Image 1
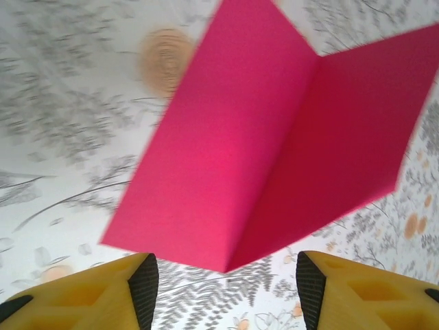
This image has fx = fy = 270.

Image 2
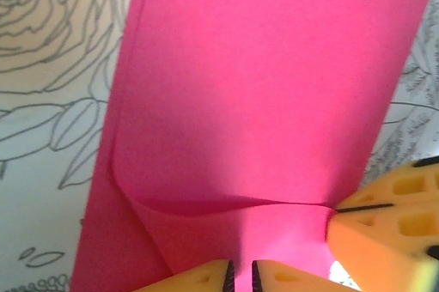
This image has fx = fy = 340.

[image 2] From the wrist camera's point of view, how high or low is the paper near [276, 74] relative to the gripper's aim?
up by 5.2cm
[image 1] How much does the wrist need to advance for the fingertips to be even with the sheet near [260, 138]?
approximately 11.9cm
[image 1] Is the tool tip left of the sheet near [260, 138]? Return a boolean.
true
